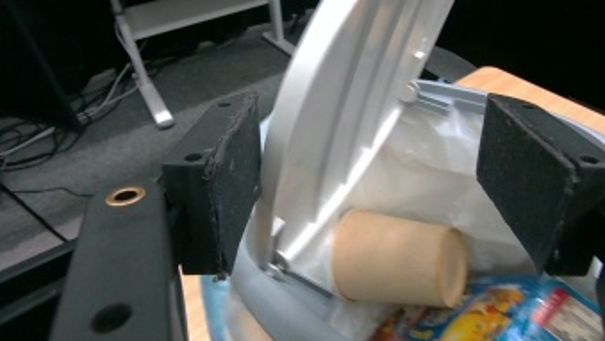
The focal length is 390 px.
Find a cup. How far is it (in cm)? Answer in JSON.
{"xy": [400, 257], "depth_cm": 26.5}
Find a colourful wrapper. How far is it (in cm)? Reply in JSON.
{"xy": [502, 315], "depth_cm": 21.9}
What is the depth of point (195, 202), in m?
0.08
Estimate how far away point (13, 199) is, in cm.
135.4
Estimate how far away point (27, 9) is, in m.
1.53
